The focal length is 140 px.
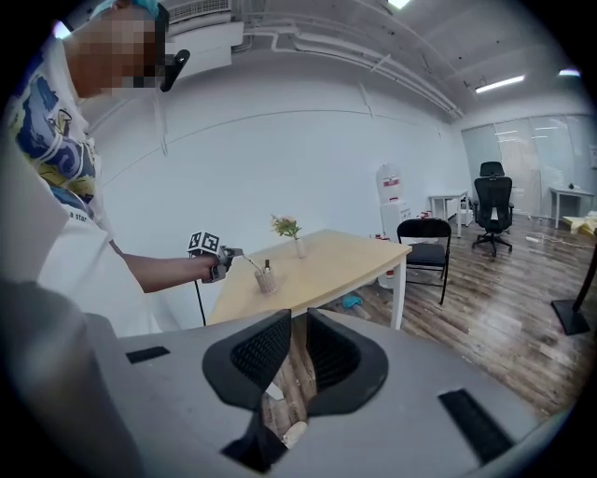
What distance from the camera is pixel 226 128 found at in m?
1.120

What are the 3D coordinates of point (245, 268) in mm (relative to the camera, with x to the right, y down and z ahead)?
(-396, 211, 997)

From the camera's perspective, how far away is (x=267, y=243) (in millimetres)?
1402

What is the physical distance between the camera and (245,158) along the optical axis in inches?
48.31

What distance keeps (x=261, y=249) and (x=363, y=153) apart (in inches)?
67.64

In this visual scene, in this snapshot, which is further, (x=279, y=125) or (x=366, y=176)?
(x=366, y=176)

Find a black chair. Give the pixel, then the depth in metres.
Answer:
(424, 245), 1.173 metres

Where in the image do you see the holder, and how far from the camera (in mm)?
(267, 278), 588 mm

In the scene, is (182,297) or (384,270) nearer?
(384,270)

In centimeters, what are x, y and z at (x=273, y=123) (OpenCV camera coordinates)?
(-27.0, -123.7, 123.8)

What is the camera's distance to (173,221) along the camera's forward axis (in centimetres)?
111.3

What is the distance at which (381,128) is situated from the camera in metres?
1.584

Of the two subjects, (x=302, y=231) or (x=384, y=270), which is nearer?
(x=384, y=270)

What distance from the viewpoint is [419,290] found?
1126 mm

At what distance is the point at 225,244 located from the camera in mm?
1289

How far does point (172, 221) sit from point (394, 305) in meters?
1.980

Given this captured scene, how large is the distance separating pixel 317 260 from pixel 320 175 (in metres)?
1.061

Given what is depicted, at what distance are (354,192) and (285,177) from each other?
847 millimetres

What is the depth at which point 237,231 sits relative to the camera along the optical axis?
51.44 inches
